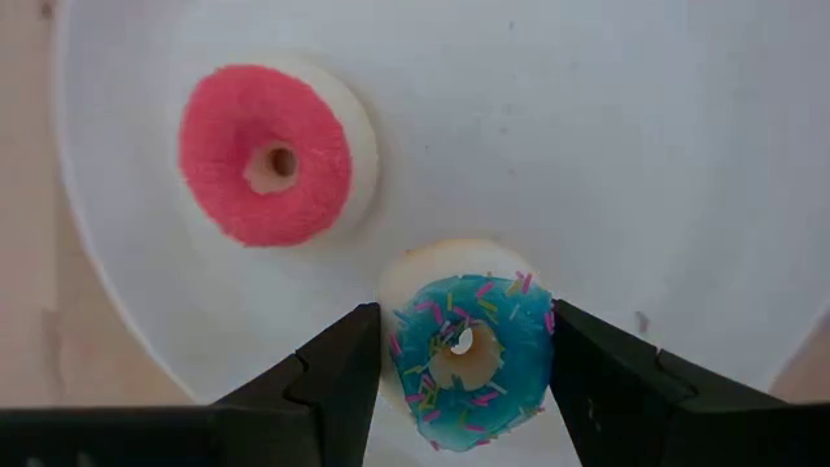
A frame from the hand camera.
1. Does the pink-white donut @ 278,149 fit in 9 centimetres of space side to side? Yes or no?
Yes
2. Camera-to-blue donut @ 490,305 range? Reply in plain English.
Relative to the camera, the blue donut @ 490,305 sits at a depth of 9.3 centimetres.
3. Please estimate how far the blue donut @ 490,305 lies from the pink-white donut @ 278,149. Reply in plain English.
The pink-white donut @ 278,149 lies at a distance from the blue donut @ 490,305 of about 6.5 centimetres.
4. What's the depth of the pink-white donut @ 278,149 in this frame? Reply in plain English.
Along the camera's viewing axis, the pink-white donut @ 278,149 is 10.6 centimetres out.
